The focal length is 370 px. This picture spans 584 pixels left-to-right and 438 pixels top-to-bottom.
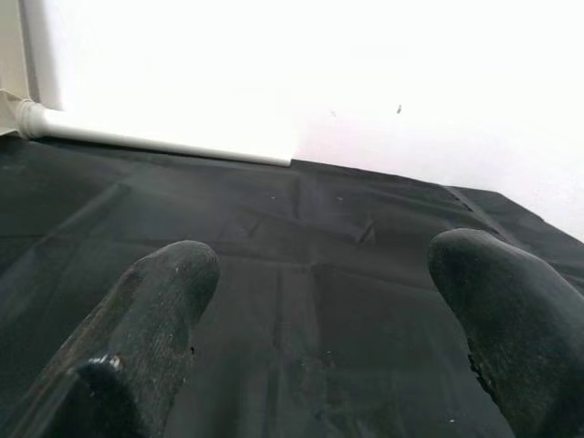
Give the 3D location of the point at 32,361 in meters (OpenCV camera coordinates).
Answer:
(-0.136, 0.076, 0.189)

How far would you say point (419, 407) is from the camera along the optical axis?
209 mm

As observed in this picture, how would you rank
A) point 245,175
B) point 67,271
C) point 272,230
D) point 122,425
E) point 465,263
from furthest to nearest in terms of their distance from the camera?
1. point 245,175
2. point 272,230
3. point 67,271
4. point 465,263
5. point 122,425

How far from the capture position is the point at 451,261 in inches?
3.52

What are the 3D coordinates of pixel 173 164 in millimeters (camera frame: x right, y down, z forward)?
(-174, -73, 535)

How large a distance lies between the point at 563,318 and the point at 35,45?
636mm

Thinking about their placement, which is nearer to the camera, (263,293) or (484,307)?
(484,307)

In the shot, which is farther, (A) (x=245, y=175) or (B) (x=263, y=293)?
(A) (x=245, y=175)

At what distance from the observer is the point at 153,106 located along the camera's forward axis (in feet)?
1.788

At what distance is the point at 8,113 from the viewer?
0.511m

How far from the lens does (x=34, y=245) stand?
283mm

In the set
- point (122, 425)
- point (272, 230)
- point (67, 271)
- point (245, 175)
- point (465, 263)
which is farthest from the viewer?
point (245, 175)

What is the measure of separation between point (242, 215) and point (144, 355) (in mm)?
344

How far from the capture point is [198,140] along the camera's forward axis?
57.8 centimetres

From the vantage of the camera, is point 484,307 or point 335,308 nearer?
point 484,307

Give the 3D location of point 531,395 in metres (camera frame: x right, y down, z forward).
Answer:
(0.042, 0.032, 0.065)

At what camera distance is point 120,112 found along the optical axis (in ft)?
1.767

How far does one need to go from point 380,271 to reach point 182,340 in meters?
0.286

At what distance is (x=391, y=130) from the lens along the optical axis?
0.626 meters

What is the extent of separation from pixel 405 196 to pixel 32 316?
51.1 centimetres

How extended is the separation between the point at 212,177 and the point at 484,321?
46.3cm

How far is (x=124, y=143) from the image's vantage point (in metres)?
0.558

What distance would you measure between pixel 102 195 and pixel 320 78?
1.192ft
